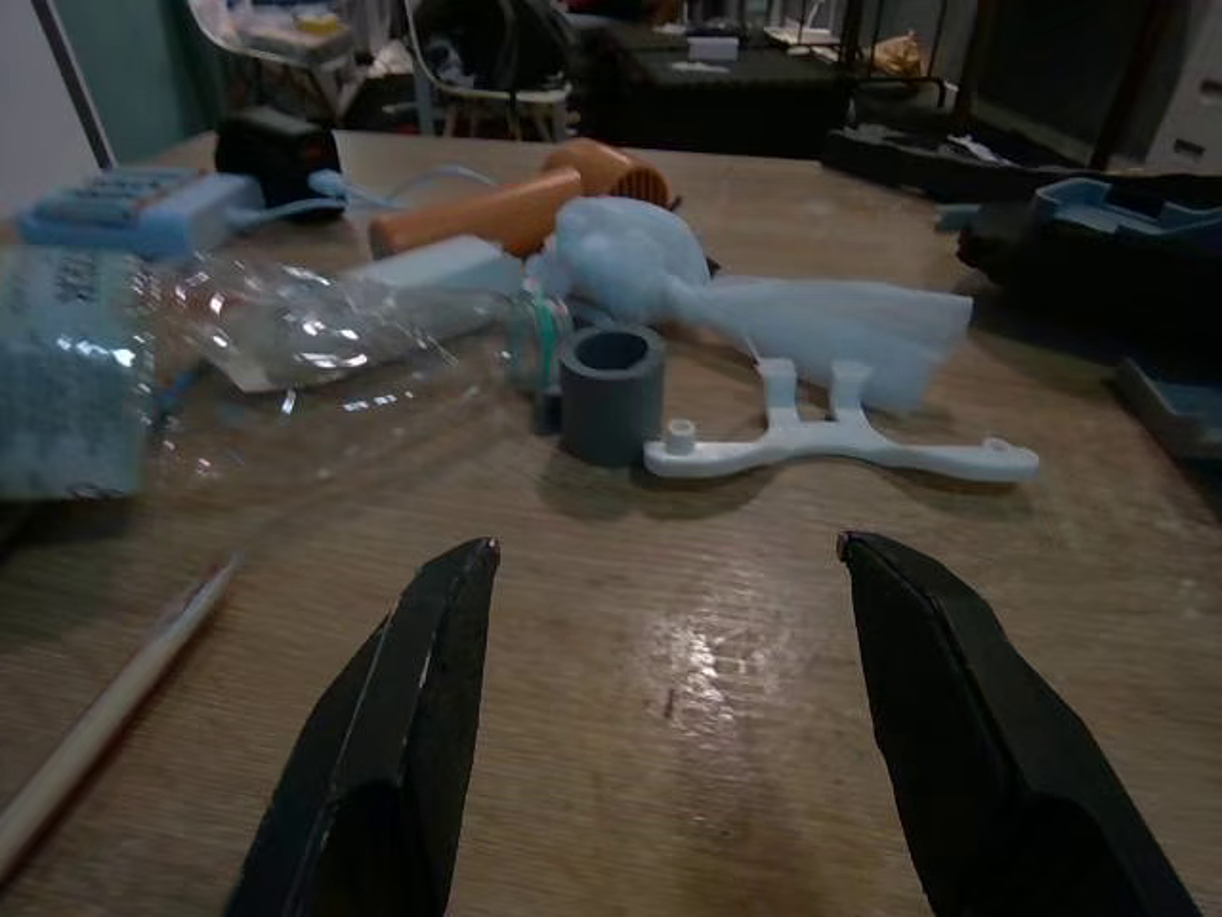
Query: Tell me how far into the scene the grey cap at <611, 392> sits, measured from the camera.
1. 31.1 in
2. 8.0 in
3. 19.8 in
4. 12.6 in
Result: 2.
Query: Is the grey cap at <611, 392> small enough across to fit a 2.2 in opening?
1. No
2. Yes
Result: 2.
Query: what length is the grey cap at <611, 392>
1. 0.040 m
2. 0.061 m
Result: 1.
